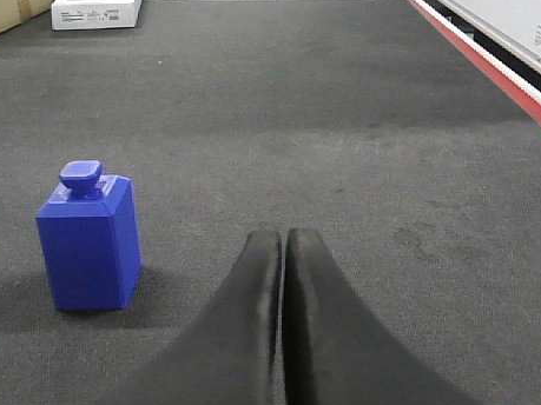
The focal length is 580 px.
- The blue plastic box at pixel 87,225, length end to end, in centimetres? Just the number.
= 9.3
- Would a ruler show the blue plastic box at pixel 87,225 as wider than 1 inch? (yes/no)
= yes
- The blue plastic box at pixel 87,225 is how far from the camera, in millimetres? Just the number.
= 343
